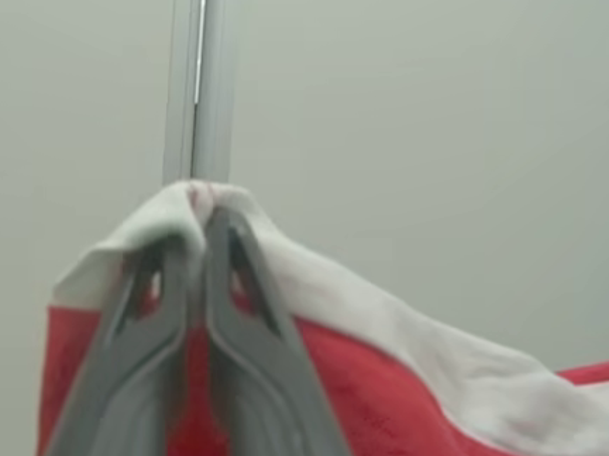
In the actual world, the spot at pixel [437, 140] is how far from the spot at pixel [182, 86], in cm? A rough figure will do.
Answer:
approximately 30 cm
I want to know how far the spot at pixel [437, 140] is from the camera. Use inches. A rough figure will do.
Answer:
approximately 31 in
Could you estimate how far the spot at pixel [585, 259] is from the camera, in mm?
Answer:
approximately 889 mm
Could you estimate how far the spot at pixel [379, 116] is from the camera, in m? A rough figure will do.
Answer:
approximately 0.76 m
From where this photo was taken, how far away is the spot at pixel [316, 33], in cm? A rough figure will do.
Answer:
approximately 73 cm
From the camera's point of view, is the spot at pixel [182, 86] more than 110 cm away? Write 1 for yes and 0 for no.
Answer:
0
